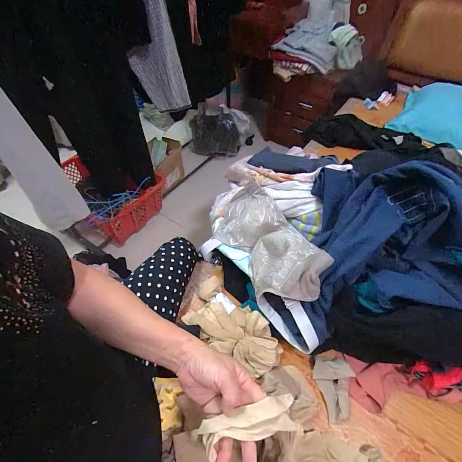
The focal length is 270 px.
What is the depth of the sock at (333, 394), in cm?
53.3
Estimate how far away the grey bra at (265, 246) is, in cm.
62.0
